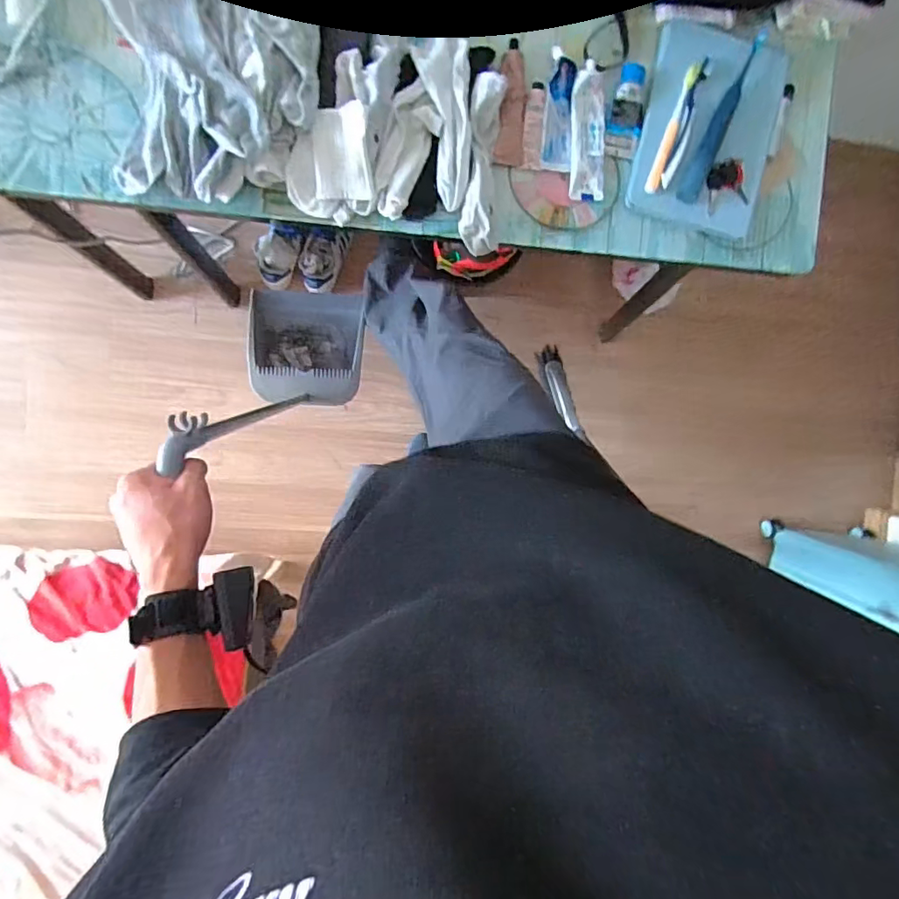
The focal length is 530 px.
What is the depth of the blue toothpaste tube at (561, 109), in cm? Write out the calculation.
Edge pixels: (563, 51), (554, 170)
Real size ~ 16.9 cm
Size in pixels = sqrt((563 - 554)**2 + (170 - 51)**2) = 119 px
Distance from the camera = focal length * real size / size in pixels = 530 * 16.9 / 119 = 75.3 cm
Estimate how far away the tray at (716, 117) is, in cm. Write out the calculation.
Edge pixels: (731, 33), (681, 226)
Real size ~ 28.7 cm
Size in pixels = sqrt((731 - 681)**2 + (226 - 33)**2) = 199 px
Distance from the camera = focal length * real size / size in pixels = 530 * 28.7 / 199 = 76.4 cm
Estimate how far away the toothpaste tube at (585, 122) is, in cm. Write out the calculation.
Edge pixels: (588, 59), (586, 201)
Real size ~ 20.3 cm
Size in pixels = sqrt((588 - 586)**2 + (201 - 59)**2) = 142 px
Distance from the camera = focal length * real size / size in pixels = 530 * 20.3 / 142 = 75.8 cm
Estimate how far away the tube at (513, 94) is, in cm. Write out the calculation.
Edge pixels: (516, 38), (507, 167)
Real size ~ 17.8 cm
Size in pixels = sqrt((516 - 507)**2 + (167 - 38)**2) = 129 px
Distance from the camera = focal length * real size / size in pixels = 530 * 17.8 / 129 = 73.1 cm
